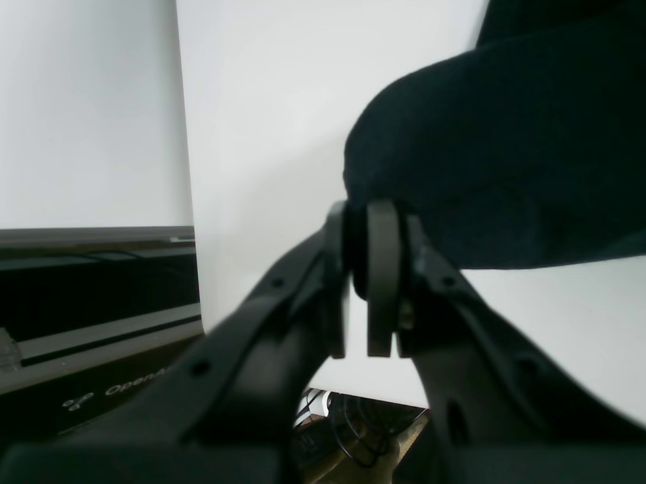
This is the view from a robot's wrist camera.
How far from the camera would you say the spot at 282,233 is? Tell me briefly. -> 316 millimetres from the camera.
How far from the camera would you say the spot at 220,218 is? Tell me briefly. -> 363 millimetres from the camera.
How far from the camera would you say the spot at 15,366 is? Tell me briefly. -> 749 millimetres from the camera.
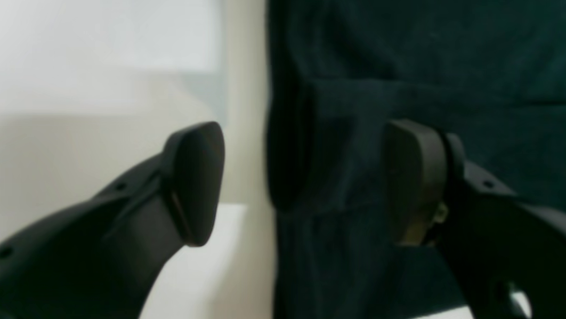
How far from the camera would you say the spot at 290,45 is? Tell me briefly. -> 130 millimetres from the camera.
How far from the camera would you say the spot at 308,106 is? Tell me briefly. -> 135 millimetres from the camera.
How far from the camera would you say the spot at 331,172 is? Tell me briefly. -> 140 millimetres from the camera.
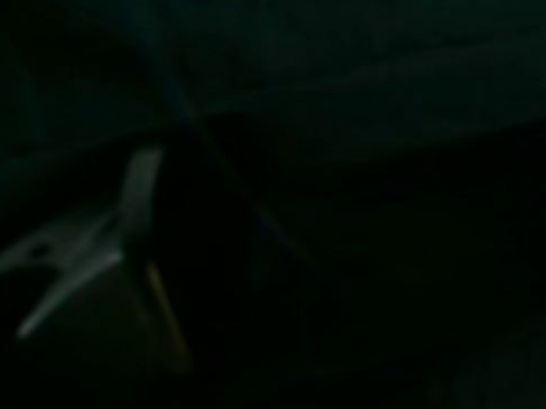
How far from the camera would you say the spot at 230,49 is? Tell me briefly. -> 126 millimetres from the camera.
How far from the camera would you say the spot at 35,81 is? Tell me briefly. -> 135 millimetres from the camera.
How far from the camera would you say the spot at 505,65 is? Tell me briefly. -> 106 millimetres from the camera.
